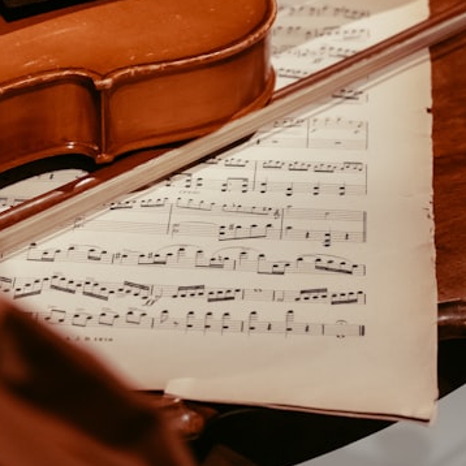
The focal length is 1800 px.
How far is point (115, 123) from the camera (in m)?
0.896
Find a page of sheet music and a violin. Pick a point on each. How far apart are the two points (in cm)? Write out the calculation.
Page of sheet music: at (268, 238), depth ≈ 86.0 cm
Violin: at (70, 46), depth ≈ 91.1 cm
Offset across the image ≈ 13.2 cm
Depth offset = 91.1 - 86.0 = 5.1 cm
Straight-line distance = sqrt(offset across the image^2 + depth offset^2) = sqrt(13.2^2 + 5.1^2) = 14.2 cm
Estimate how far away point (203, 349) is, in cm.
78.8
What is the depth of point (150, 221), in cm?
87.2
